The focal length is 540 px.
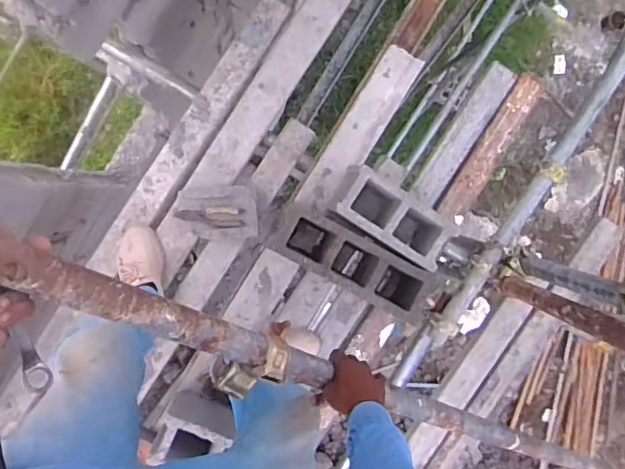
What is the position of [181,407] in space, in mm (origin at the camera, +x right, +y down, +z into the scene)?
(-350, 462, 1433)

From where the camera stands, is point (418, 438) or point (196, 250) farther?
point (418, 438)

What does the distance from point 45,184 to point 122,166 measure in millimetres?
972

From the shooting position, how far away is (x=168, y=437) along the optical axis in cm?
127.5

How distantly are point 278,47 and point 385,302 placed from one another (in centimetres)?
74.1

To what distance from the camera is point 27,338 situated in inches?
22.68

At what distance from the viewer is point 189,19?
5.915 feet

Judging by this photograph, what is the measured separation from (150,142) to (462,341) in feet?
5.342

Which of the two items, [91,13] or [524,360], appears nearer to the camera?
[91,13]

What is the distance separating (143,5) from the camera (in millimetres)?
1348

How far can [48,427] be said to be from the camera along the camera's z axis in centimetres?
68.4

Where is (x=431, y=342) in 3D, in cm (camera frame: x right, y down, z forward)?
(33.8, 30.7, 153.7)

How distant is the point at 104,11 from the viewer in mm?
1156

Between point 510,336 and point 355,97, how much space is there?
83.7 cm

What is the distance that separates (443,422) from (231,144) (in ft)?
2.821

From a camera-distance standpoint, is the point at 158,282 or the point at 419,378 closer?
the point at 158,282

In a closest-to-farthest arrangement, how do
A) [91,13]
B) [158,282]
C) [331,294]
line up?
[91,13] → [158,282] → [331,294]

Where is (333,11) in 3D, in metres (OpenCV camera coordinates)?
(0.057, -0.609, 1.466)

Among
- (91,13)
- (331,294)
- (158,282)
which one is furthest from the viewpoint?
(331,294)

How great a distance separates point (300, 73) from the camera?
1.439 meters

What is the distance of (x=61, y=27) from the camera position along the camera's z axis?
3.374 ft

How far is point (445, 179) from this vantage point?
1489 millimetres

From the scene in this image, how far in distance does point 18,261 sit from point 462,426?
0.932 metres
